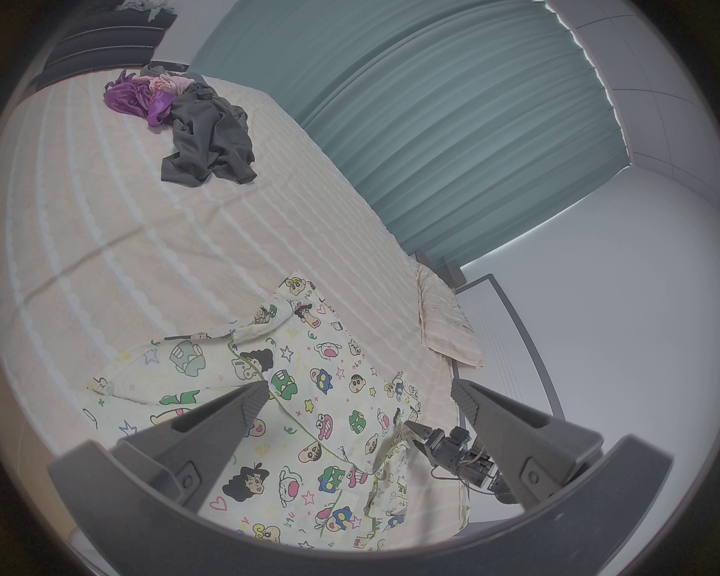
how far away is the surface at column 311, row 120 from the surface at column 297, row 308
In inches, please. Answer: About 58.8 inches apart.
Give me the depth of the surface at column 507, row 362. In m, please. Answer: I'd say 0.780 meters.
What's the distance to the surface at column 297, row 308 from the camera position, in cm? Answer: I'd say 37.9 centimeters.
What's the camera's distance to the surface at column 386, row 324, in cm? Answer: Its depth is about 63.2 centimeters.
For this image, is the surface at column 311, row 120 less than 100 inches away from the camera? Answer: yes
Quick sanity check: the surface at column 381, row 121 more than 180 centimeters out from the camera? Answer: no
